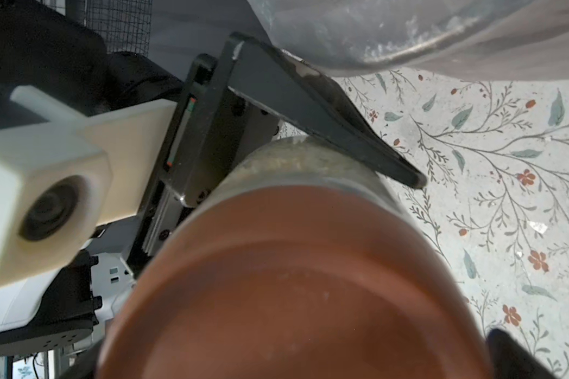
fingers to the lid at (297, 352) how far 32 mm
